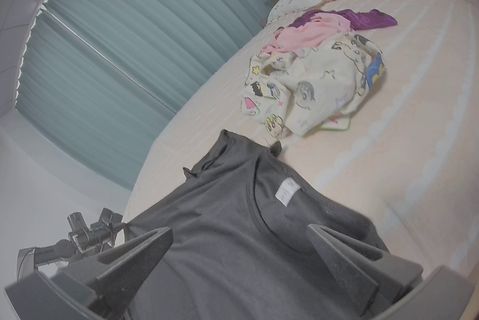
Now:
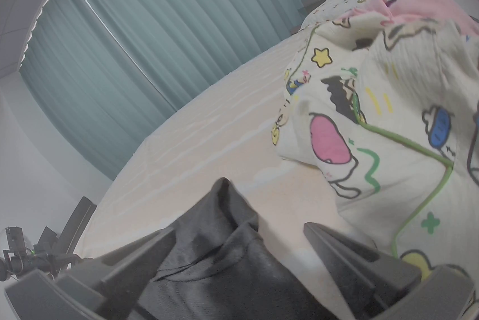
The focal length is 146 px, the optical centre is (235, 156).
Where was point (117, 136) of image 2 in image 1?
[126, 146]
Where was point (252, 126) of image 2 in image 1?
[234, 107]
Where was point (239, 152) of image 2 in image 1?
[229, 119]
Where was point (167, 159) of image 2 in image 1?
[189, 139]
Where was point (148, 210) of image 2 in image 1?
[188, 162]
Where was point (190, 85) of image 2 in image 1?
[184, 89]
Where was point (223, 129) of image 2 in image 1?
[220, 112]
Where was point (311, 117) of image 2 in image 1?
[245, 98]
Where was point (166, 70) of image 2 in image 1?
[160, 79]
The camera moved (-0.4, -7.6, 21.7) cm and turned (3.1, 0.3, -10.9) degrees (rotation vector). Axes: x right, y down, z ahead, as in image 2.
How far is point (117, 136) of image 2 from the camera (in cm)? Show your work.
In image 1: (126, 146)
Lens distortion: too large to triangulate
Depth by eye ≈ 148.8 cm
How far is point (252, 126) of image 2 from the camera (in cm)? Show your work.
In image 1: (234, 107)
Lens distortion: small
Without the rotation = (234, 107) rotated by (-3.1, -0.3, 10.9) degrees = (242, 116)
Parallax in x = 242 - 252 = -10 px
Pixels from centre = 242 - 235 = 7 px
Depth = (focal length * move right - pixels from centre * move ahead) / parallax = (146 * (-0.4) - 7 * 21.7) / (-10) = (-58.4 - 151.9) / (-10) = -210.3 / (-10) = 21.0 cm
